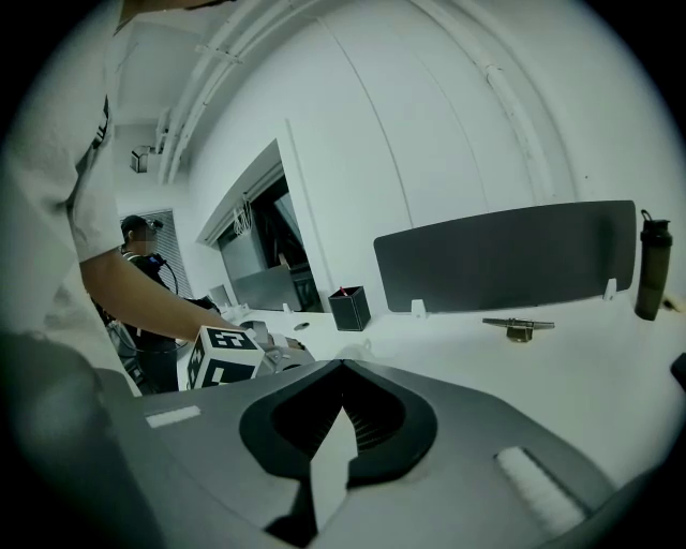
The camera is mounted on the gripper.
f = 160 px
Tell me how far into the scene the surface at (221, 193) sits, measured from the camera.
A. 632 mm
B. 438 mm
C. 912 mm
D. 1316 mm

D

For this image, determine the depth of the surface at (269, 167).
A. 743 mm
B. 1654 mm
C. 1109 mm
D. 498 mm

C

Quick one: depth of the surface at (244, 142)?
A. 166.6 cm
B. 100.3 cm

B

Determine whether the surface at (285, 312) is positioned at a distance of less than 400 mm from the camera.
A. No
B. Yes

A

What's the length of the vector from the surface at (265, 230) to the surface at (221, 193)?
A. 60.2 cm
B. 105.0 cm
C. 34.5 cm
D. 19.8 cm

A

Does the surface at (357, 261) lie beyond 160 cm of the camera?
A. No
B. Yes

A

